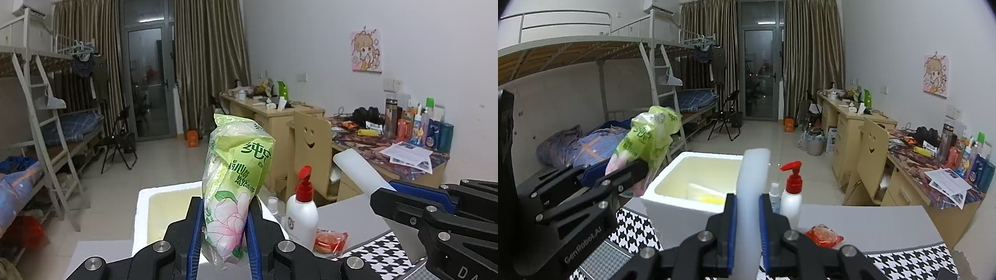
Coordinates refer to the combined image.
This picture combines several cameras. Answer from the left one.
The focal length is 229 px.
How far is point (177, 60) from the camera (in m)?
3.460
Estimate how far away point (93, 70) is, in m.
2.764
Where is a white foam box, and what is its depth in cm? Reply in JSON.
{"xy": [154, 208], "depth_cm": 33.0}
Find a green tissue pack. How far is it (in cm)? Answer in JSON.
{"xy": [236, 179], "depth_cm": 10.6}
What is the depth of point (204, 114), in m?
3.416
